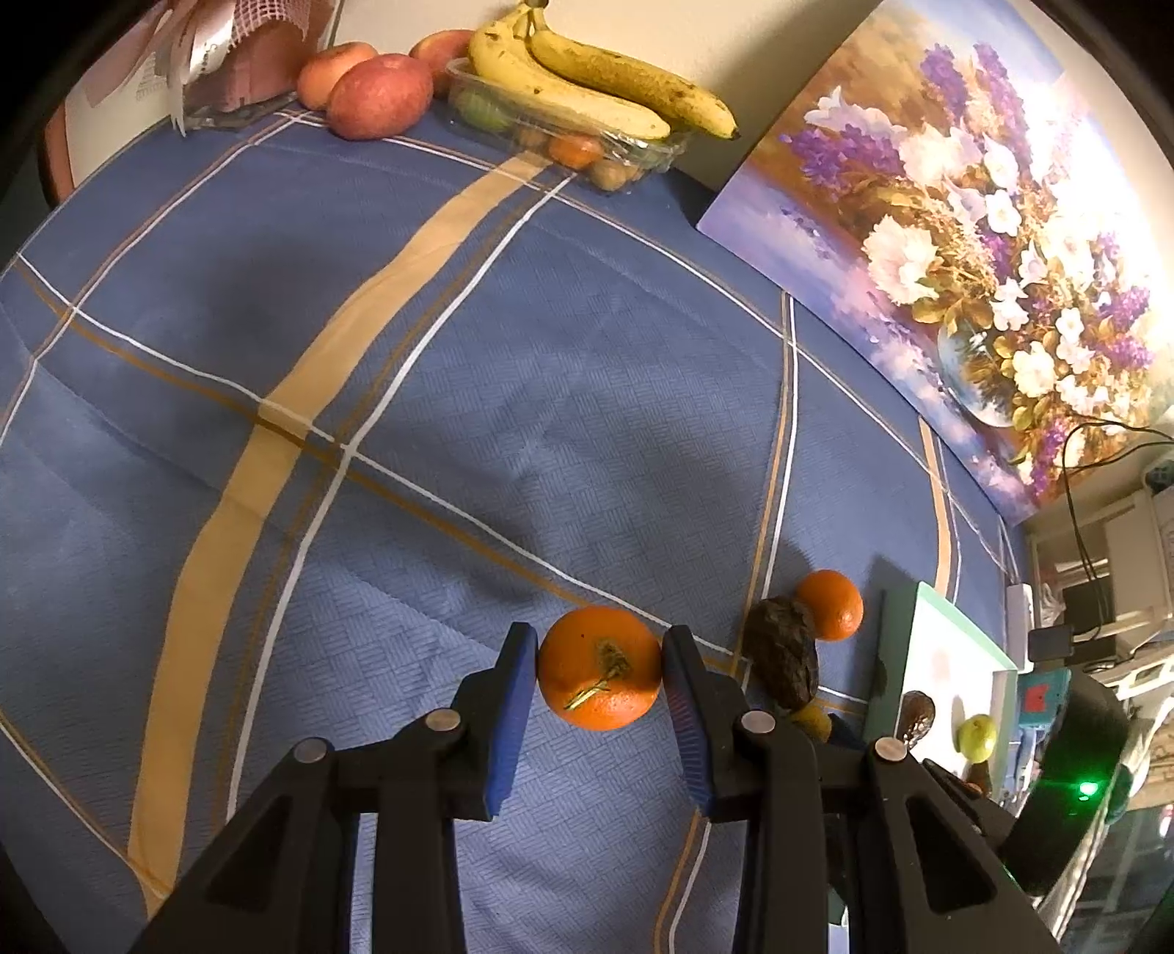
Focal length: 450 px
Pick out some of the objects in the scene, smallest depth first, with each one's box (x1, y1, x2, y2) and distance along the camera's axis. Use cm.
- dark brown dried fruit: [743, 597, 819, 711]; 18.4 cm
- dark brown dried fruit: [896, 691, 936, 749]; 20.9 cm

